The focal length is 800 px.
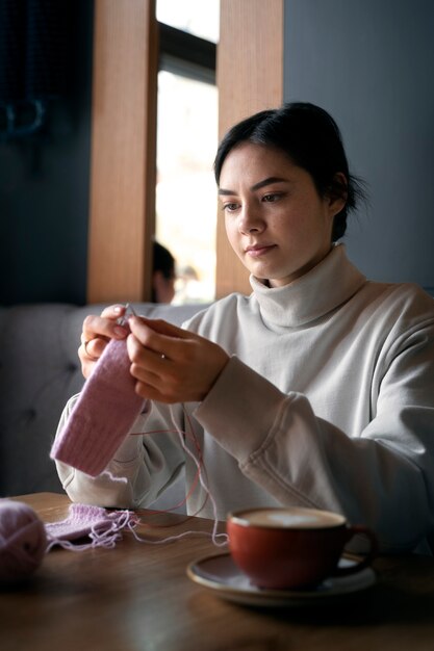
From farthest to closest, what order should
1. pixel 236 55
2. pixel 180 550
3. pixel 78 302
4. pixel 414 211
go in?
pixel 78 302 → pixel 236 55 → pixel 414 211 → pixel 180 550

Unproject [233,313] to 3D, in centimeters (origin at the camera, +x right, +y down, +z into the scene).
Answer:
(3, -2, 142)

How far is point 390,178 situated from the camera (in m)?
1.56

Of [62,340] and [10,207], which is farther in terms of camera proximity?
[10,207]

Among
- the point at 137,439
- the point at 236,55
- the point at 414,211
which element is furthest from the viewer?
the point at 236,55

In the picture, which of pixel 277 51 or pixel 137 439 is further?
pixel 277 51

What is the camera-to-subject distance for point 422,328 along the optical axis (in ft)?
3.76

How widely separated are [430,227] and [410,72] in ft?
0.98

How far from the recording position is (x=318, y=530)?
0.62 metres

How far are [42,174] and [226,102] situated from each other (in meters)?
0.69

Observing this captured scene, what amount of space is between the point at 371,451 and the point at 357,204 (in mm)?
757

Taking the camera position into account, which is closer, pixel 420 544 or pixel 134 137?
pixel 420 544

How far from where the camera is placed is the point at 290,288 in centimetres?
125

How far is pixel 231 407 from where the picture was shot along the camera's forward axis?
857 millimetres

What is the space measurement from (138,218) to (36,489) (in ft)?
2.34

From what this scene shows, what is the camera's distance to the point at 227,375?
872 millimetres

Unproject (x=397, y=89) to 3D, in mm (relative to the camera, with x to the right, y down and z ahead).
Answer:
(346, -453, 1545)

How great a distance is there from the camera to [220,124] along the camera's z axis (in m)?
1.86

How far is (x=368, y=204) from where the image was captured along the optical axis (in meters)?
1.57

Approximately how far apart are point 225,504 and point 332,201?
20.7 inches

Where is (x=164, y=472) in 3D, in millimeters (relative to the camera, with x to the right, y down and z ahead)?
(-88, 249, 1356)

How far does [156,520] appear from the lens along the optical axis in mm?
1023

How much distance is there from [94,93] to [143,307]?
68 centimetres
